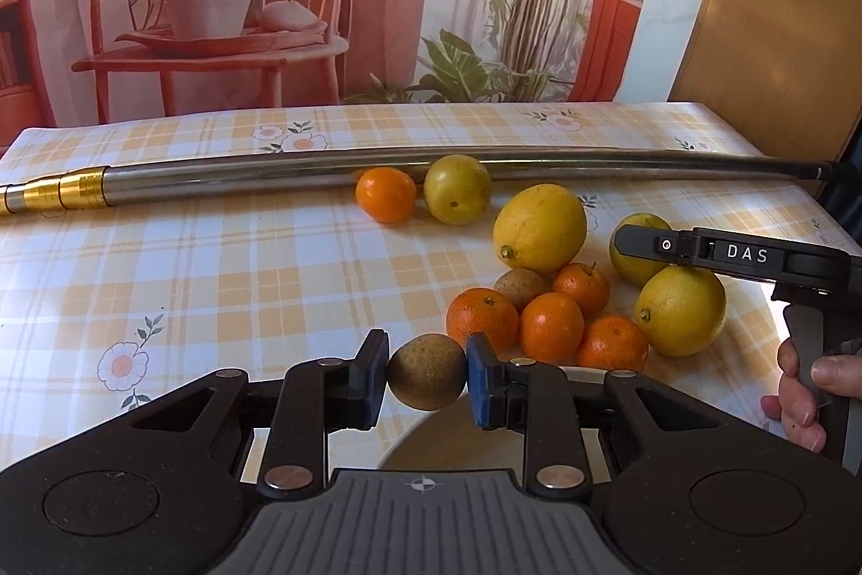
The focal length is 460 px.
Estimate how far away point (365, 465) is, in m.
0.19
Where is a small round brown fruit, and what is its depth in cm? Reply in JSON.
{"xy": [427, 370], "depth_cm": 13.1}
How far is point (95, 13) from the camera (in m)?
0.52
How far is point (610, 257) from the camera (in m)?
0.31
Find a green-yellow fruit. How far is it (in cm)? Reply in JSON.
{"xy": [680, 309], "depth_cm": 22.3}
